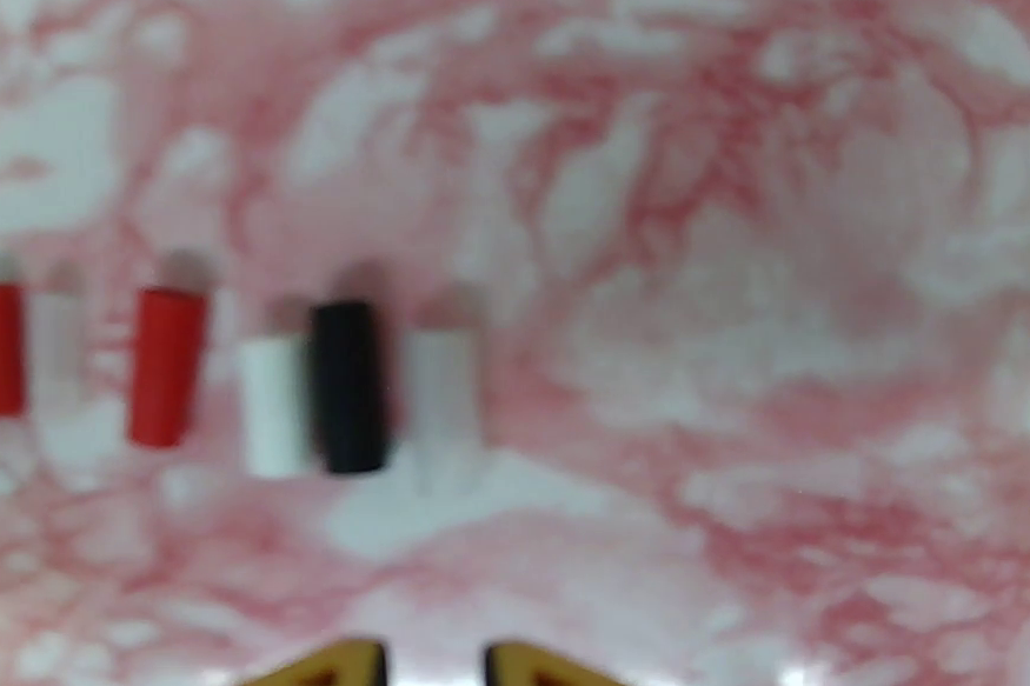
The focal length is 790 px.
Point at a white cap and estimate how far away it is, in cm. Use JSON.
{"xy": [273, 364], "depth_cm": 16.9}
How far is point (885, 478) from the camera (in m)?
0.15
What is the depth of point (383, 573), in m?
0.18
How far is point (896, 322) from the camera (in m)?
0.15
